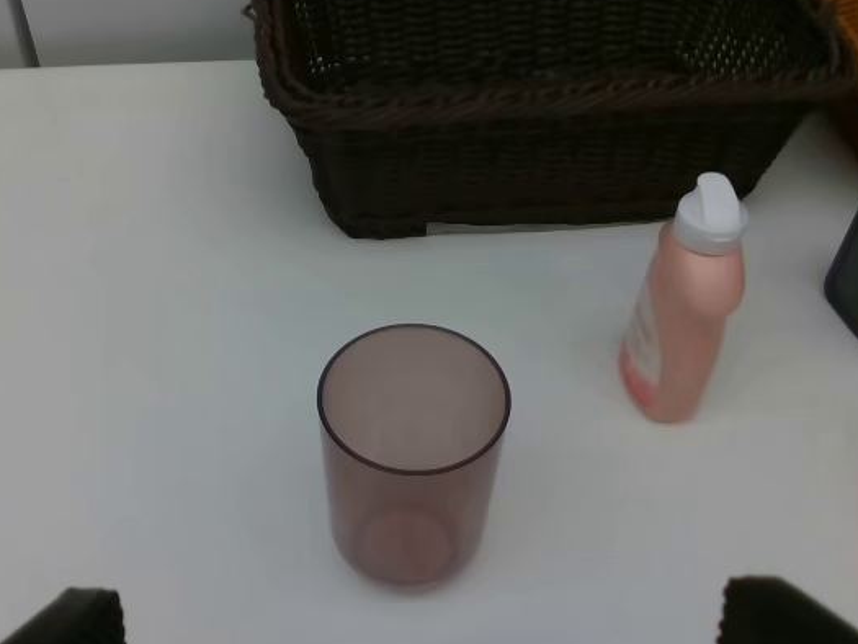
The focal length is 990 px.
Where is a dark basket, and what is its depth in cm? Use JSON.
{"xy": [443, 98], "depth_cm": 46.8}
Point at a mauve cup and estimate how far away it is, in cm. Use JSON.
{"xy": [414, 399], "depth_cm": 40.0}
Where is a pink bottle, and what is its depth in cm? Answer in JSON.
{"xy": [695, 281], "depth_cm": 41.3}
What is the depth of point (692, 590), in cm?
41.6
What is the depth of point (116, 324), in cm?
50.5
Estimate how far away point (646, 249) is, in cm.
55.2
